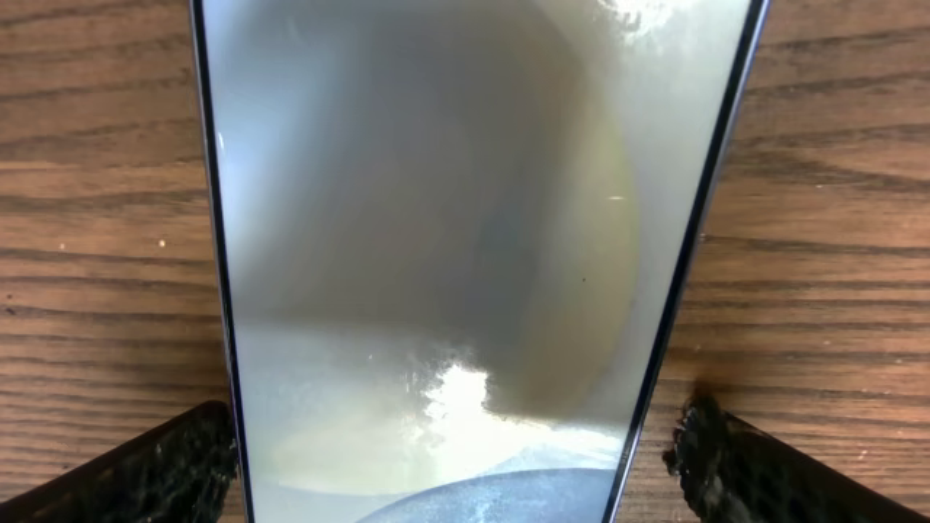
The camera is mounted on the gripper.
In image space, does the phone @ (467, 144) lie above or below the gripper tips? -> above
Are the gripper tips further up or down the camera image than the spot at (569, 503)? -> up
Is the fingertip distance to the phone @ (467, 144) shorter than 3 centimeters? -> nope
